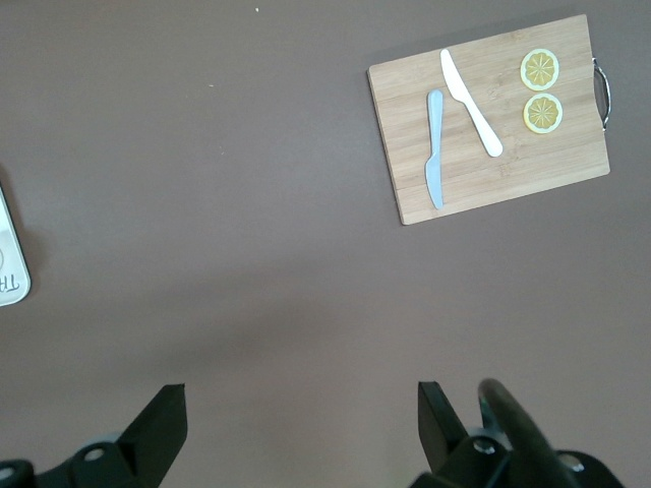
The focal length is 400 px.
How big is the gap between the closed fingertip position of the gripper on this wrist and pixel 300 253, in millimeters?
450

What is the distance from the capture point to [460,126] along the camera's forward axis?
587mm

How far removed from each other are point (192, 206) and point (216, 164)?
0.074 m

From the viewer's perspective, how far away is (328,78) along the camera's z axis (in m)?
0.582

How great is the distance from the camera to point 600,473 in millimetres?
91

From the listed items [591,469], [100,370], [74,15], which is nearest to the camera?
[591,469]

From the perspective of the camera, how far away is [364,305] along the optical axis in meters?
0.624

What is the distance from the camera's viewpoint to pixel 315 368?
63.3 centimetres

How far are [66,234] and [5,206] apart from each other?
0.301 ft

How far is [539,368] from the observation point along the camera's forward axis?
648mm

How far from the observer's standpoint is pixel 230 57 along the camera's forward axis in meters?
0.573

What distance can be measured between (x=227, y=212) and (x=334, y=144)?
0.192 m

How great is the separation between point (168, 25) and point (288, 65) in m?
0.181

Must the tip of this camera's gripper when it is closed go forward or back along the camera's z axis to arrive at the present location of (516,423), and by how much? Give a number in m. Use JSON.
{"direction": "back", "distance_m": 0.054}

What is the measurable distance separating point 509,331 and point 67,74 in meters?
0.781

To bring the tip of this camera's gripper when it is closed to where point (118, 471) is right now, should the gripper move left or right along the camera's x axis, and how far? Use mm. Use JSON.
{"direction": "left", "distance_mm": 41}

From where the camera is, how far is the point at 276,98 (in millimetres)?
582

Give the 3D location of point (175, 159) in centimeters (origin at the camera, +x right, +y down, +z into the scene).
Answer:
(-22.8, -12.9, 58.6)

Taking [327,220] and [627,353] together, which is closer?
[327,220]

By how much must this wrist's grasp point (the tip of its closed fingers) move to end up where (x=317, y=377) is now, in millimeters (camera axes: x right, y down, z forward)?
(-6, 154, 471)

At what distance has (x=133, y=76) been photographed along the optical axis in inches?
22.44

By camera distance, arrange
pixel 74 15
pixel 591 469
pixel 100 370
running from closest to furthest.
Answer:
pixel 591 469 < pixel 74 15 < pixel 100 370

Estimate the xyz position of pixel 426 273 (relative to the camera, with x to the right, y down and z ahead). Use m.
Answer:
(0.156, 0.045, 0.622)

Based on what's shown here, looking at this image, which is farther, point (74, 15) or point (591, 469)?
point (74, 15)

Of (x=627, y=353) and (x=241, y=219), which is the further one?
(x=627, y=353)

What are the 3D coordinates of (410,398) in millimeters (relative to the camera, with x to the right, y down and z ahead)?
(136, 251, 645)

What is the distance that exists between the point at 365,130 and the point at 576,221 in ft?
1.198
